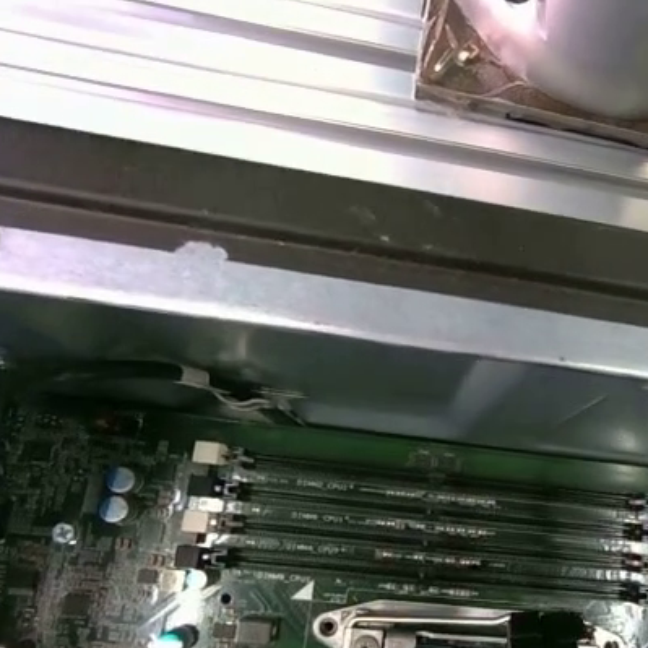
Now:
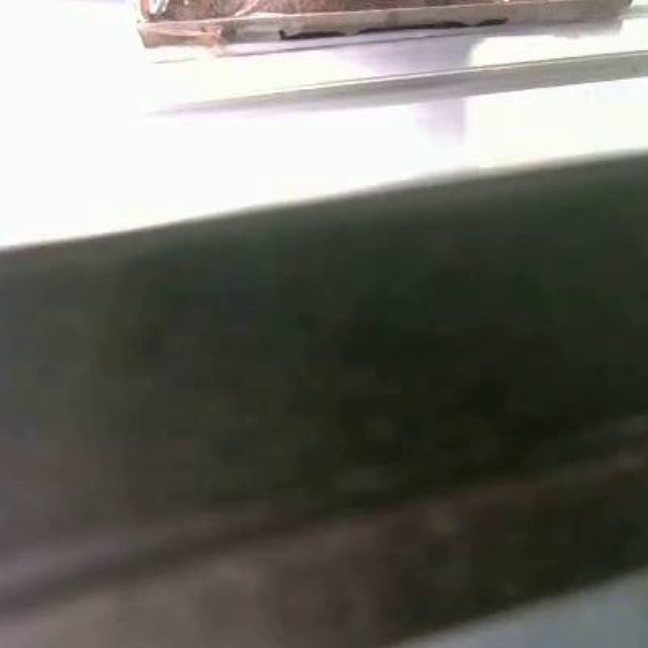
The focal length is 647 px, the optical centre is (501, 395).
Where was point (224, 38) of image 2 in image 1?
[469, 107]
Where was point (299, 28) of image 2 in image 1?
[521, 114]
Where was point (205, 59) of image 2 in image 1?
[451, 116]
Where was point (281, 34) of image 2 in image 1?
[507, 115]
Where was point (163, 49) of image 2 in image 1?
[426, 102]
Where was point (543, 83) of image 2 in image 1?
out of view
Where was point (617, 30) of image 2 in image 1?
out of view
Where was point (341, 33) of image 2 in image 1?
[549, 126]
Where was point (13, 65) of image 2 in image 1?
[330, 86]
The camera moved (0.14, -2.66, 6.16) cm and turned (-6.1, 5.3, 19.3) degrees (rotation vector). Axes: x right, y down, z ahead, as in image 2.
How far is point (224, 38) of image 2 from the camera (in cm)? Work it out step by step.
In image 1: (469, 107)
Lens distortion: small
Without the rotation = (469, 107) rotated by (6.1, -5.3, -19.3) degrees = (294, 55)
Disparity in x = 294 − 224 = 70 px
Pixels from centre = 294 − 501 = -207 px
Depth = (focal length × move right − pixels from centre × move ahead) / disparity = (647 × 0.14 − (-207) × 6.16) / 70 = (90.58 − (-1275.12)) / 70 = 1365.7 / 70 = 19.5 cm
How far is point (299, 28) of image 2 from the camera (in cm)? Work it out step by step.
In image 1: (521, 114)
Lens distortion: small
Without the rotation = (521, 114) rotated by (6.1, -5.3, -19.3) degrees = (350, 47)
Disparity in x = 350 − 299 = 51 px
Pixels from centre = 350 − 501 = -151 px
Depth = (focal length × move right − pixels from centre × move ahead) / disparity = (647 × 0.14 − (-151) × 6.16) / 51 = (90.58 − (-930.16)) / 51 = 1020.74 / 51 = 20.0 cm
